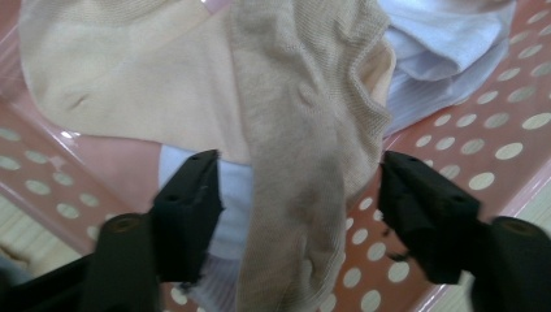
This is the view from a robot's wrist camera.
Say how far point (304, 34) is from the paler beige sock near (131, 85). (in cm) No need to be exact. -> They're about 9 cm apart.
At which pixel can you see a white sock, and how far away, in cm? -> (443, 59), 13 cm
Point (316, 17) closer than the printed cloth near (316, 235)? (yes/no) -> I can't answer that: there isn't a printed cloth in the photo.
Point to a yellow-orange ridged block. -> I can't see the yellow-orange ridged block here.
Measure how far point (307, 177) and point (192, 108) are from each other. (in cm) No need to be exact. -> 7 cm
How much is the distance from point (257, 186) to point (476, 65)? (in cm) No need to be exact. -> Just about 13 cm.
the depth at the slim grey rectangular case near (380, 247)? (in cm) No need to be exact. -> The camera can't see the slim grey rectangular case from here.
